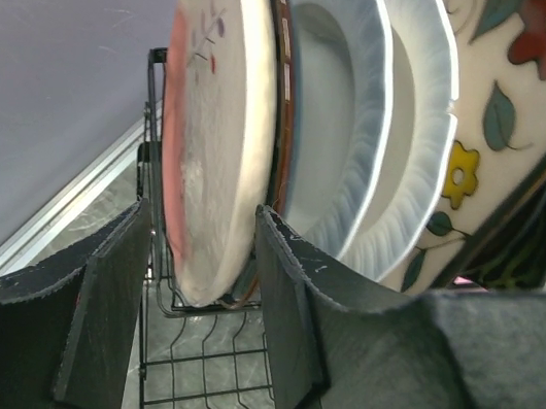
[request] Are my fingertips within 10 centimeters of the dark-red-rimmed plate at (x=280, y=69)? Return a boolean.
[reply] true
[request] Which is more near to the fingers, the pink-cream plate at (x=219, y=101) or the square cream floral plate at (x=498, y=39)?
[reply] The pink-cream plate is closer.
